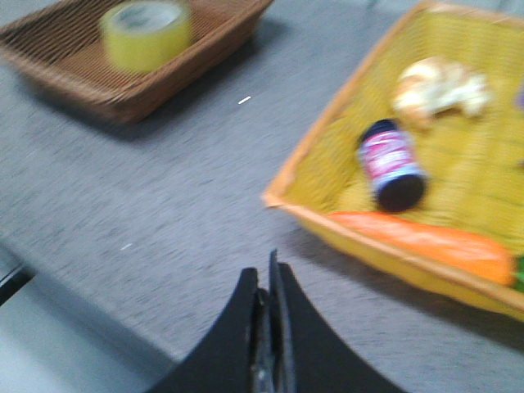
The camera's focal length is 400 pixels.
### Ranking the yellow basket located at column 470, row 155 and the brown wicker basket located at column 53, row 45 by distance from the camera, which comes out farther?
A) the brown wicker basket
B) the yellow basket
A) the brown wicker basket

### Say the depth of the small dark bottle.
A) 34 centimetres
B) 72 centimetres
A) 34 centimetres

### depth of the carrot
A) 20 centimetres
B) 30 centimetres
B) 30 centimetres

